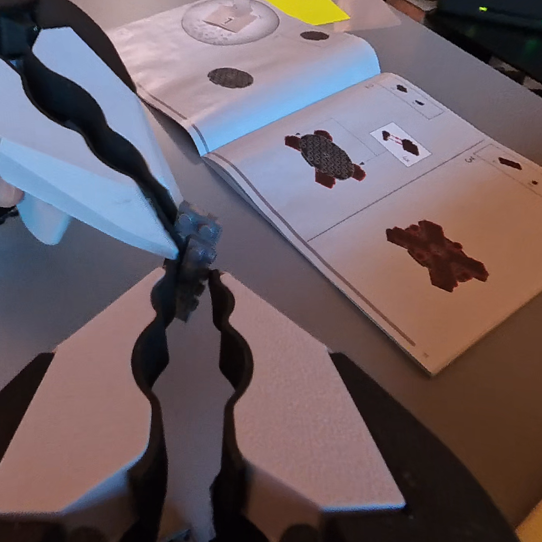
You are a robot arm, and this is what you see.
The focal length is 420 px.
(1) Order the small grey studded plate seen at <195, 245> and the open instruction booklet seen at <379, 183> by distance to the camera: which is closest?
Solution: small grey studded plate
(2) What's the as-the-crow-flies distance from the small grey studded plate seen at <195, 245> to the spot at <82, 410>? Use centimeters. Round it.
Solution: 8
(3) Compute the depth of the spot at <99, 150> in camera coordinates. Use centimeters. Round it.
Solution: 15
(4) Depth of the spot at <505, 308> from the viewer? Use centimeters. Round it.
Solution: 25
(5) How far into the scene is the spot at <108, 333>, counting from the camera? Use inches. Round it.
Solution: 4
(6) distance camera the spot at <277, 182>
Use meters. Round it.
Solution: 0.28
